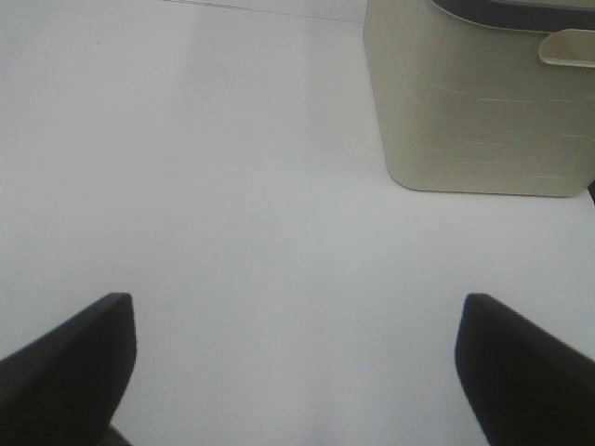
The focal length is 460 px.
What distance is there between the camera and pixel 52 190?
44.3cm

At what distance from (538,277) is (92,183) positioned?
420mm

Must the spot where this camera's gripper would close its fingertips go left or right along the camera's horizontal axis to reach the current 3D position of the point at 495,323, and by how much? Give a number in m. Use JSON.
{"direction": "right", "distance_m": 0.043}

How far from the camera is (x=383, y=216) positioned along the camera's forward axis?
0.45 m

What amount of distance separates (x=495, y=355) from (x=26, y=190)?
45.3cm

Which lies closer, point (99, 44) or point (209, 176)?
point (209, 176)

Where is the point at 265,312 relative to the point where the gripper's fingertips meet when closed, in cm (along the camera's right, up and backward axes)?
(-2.6, -5.4, -25.6)

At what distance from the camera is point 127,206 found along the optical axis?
1.428 feet

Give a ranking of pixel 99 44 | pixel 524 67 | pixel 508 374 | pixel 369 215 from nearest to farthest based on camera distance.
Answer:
pixel 508 374 < pixel 524 67 < pixel 369 215 < pixel 99 44

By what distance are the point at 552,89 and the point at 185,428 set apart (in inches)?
14.52

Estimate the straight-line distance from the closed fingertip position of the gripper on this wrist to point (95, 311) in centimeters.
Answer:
4.9

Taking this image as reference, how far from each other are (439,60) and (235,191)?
8.58 inches

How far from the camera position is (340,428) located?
1.065 ft

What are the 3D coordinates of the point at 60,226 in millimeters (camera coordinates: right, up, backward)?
(-210, -17, -416)

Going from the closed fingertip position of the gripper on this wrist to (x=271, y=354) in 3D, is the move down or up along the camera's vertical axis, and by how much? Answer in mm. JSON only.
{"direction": "down", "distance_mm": 81}

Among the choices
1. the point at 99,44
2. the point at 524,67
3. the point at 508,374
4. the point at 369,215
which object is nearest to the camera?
the point at 508,374

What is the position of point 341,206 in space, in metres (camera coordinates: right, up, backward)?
(0.043, 0.000, -0.452)

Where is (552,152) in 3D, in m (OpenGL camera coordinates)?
(0.230, 0.049, -0.423)

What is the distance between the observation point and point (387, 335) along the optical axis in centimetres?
37.0

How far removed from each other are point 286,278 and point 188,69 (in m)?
0.32

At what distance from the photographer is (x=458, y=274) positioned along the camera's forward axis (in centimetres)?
41.1

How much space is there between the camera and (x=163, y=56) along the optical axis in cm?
58.8

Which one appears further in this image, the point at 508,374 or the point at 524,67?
the point at 524,67

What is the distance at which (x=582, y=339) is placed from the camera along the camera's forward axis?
1.242 ft

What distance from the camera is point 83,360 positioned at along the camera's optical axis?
93 millimetres

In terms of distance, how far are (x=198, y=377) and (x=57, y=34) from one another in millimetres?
495

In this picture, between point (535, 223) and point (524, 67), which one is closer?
point (524, 67)
